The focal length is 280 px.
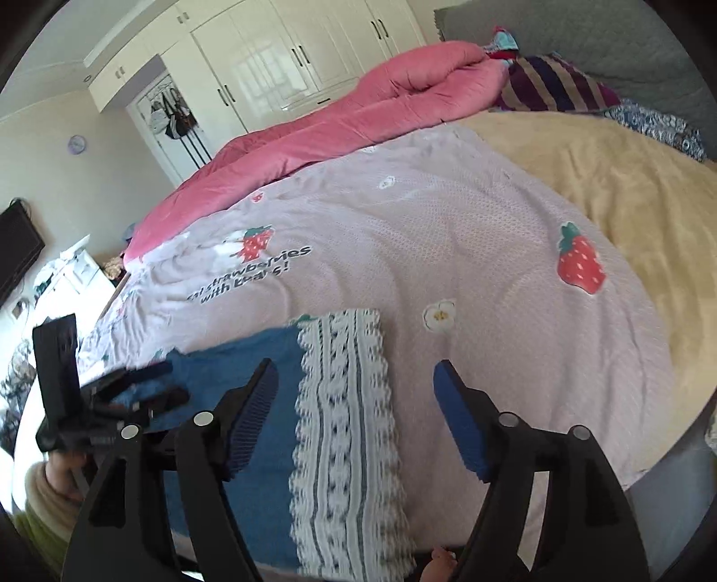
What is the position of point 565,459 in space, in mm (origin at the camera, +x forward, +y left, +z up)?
(52, -62, -49)

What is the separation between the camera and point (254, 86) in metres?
1.917

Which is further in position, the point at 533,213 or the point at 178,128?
the point at 178,128

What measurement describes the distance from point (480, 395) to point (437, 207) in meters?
0.265

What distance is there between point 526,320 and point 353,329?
0.129 m

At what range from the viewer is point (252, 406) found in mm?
85

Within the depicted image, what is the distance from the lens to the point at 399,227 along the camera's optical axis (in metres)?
0.312

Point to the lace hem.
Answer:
(350, 439)

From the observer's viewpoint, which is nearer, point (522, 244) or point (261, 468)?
point (261, 468)

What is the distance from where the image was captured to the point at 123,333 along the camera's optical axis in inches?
19.25

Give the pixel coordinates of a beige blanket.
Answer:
[628, 188]

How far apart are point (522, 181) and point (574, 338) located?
23.0cm

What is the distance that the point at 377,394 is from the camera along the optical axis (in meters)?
0.166

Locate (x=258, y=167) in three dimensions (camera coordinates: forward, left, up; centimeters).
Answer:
(67.2, 26.9, 35.3)

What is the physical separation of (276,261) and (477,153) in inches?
14.66

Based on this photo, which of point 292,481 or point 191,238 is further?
point 191,238

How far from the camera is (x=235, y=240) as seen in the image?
0.499 metres

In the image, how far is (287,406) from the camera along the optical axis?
0.626 ft

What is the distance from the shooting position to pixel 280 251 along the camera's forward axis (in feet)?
1.332
